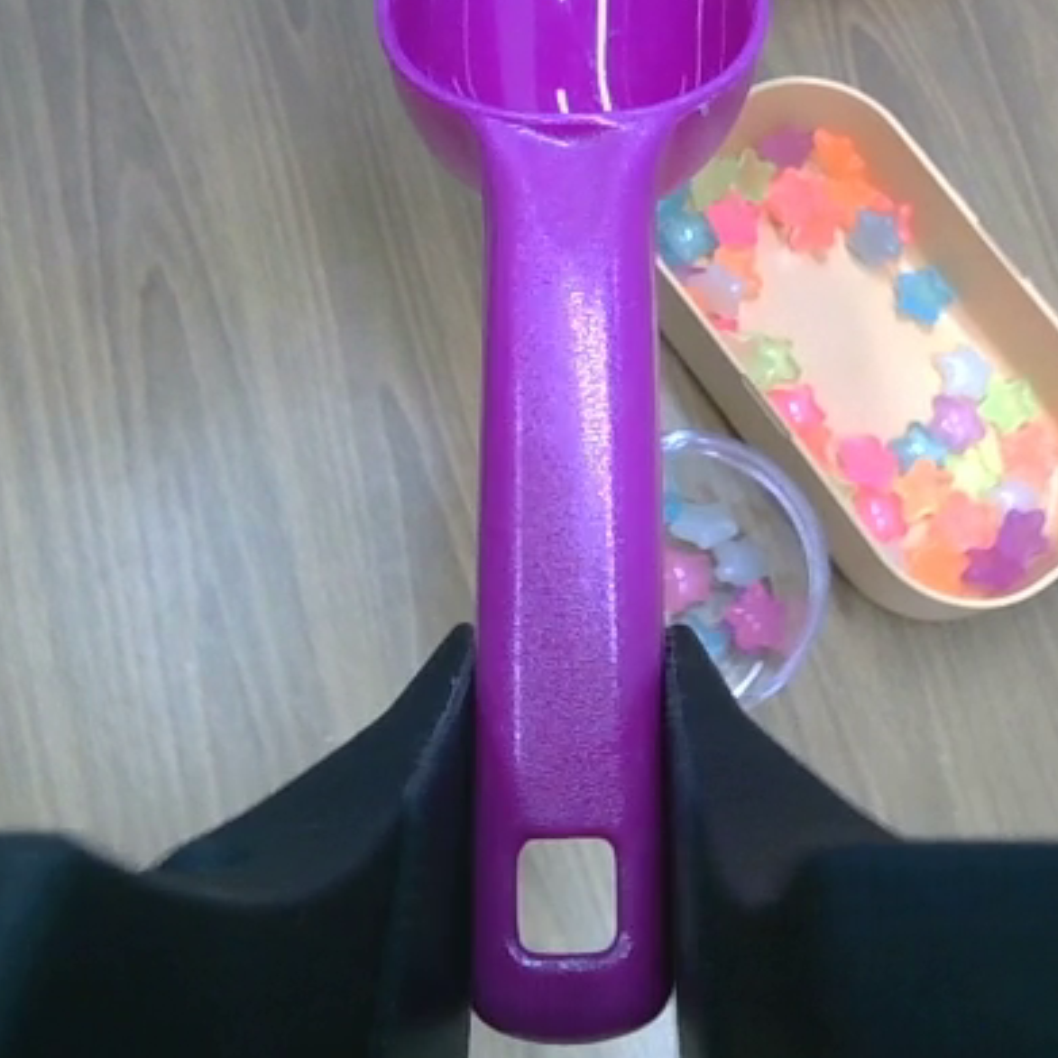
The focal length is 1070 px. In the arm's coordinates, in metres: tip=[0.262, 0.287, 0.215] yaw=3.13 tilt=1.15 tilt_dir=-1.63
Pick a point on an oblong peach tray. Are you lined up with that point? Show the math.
Oblong peach tray: at (867, 361)
Spot straight below the gripper: (575, 649)
Gap right in the image ~ 0.115 m
Gap up in the image ~ 0.131 m
Image right, in the arm's axes = (cos(yaw), sin(yaw)) = (cos(3.13), sin(3.13)) = (-1.000, 0.012)
Image up, in the arm's axes = (-sin(yaw), cos(yaw)) = (-0.012, -1.000)
Move = gap right * image right + gap up * image up = 0.115 * (-1.000, 0.012) + 0.131 * (-0.012, -1.000) = (-0.117, -0.130) m
Target = tip + move = (0.262, 0.287) + (-0.117, -0.130) = (0.145, 0.157) m
Distance to move = sqrt((-0.117)**2 + (-0.130)**2) = 0.175 m
Lined up (within 0.02 m)? 0.175 >= 0.02, so no
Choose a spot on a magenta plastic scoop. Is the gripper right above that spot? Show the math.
Magenta plastic scoop: at (572, 1)
Spot straight below the gripper: (575, 649)
Gap right in the image ~ -0.001 m
Gap up in the image ~ 0.106 m
Image right, in the arm's axes = (cos(yaw), sin(yaw)) = (cos(3.13), sin(3.13)) = (-1.000, 0.012)
Image up, in the arm's axes = (-sin(yaw), cos(yaw)) = (-0.012, -1.000)
Move = gap right * image right + gap up * image up = -0.001 * (-1.000, 0.012) + 0.106 * (-0.012, -1.000) = (0.000, -0.106) m
Target = tip + move = (0.262, 0.287) + (0.000, -0.106) = (0.262, 0.181) m
Distance to move = sqrt(0.000**2 + (-0.106)**2) = 0.106 m
Lined up (within 0.02 m)? 0.106 >= 0.02, so no
